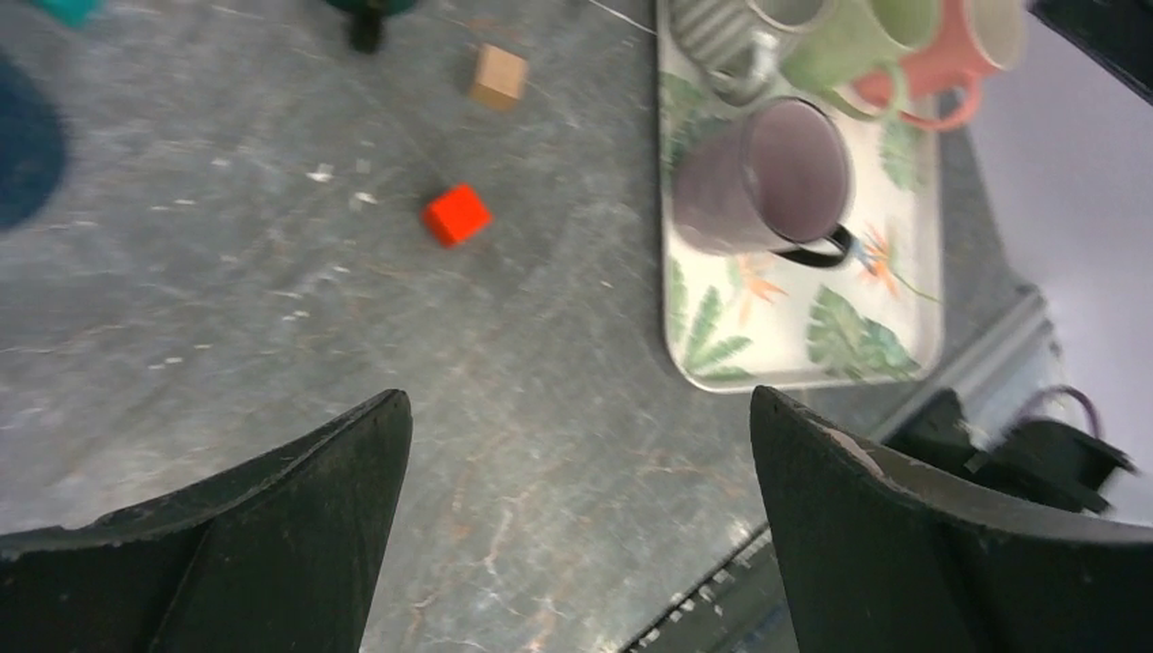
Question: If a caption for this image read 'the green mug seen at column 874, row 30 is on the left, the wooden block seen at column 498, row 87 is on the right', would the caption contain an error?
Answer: yes

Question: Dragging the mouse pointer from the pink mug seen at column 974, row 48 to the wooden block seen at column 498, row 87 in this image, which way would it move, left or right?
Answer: left

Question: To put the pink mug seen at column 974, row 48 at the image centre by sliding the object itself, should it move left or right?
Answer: left

